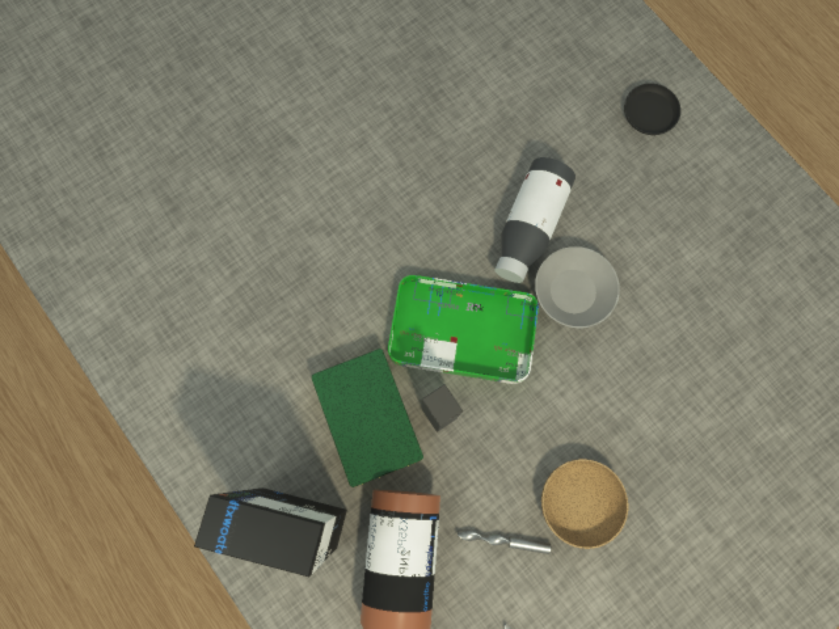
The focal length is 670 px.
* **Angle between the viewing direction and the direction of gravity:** 13°
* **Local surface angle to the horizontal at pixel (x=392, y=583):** 9°
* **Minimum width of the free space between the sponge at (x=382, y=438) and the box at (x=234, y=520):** 0.02 meters
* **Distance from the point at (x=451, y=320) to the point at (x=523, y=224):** 0.12 meters
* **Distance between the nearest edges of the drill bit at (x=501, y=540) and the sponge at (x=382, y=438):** 0.07 meters
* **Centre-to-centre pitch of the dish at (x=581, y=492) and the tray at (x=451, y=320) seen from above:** 0.20 meters
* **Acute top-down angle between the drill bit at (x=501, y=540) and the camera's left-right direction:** 9°
